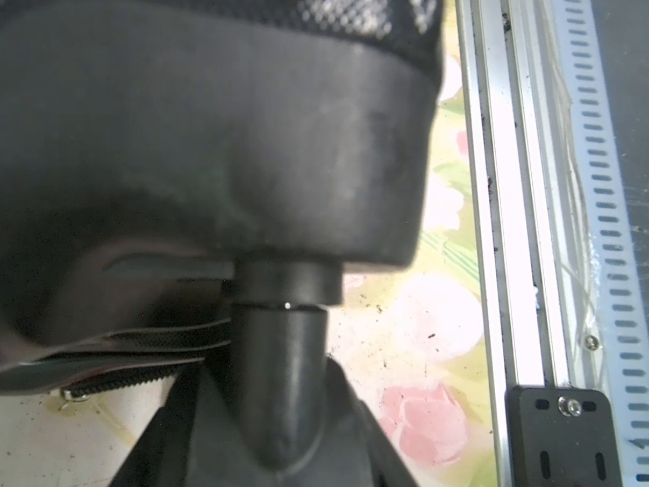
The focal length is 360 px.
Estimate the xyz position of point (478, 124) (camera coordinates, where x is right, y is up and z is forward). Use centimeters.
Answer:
(12.7, 9.6, 33.2)

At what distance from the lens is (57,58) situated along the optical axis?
0.042 metres

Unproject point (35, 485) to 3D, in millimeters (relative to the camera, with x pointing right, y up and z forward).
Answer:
(-169, -133, 192)

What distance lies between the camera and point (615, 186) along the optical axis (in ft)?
1.154

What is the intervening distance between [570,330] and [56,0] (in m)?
0.362

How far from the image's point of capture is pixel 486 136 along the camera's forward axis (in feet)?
1.098

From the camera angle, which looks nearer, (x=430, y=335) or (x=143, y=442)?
(x=143, y=442)

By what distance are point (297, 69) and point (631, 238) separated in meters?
0.388

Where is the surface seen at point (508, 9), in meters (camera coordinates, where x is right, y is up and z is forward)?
(0.167, 0.206, 0.363)

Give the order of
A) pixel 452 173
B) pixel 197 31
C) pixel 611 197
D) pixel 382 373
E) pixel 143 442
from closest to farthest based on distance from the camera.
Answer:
1. pixel 197 31
2. pixel 143 442
3. pixel 382 373
4. pixel 452 173
5. pixel 611 197

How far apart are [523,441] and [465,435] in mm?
36

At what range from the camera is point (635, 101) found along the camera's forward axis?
375 mm

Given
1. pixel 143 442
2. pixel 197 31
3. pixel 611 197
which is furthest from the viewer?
pixel 611 197

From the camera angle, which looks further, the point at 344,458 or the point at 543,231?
the point at 543,231

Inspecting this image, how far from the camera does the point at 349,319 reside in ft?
0.882

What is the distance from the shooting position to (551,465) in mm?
283

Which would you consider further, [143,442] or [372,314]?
[372,314]

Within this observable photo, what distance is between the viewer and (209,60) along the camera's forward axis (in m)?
0.046

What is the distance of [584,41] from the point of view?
373 mm

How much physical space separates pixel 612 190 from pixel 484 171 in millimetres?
111

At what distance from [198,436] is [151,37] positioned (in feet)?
0.193

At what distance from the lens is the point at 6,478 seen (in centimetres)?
18.8
